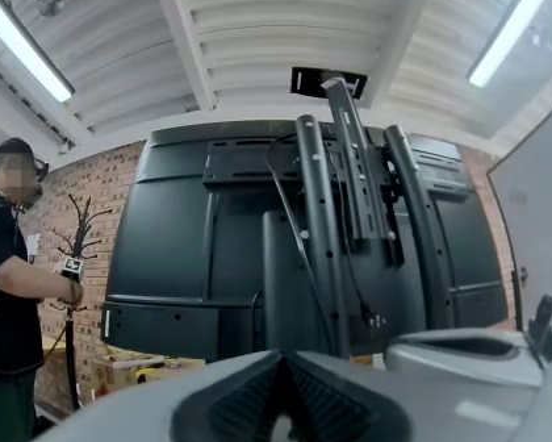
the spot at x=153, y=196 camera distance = 471 mm.
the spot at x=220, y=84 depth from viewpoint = 1579 mm.
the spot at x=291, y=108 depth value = 1686 mm.
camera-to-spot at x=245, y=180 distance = 389 mm.
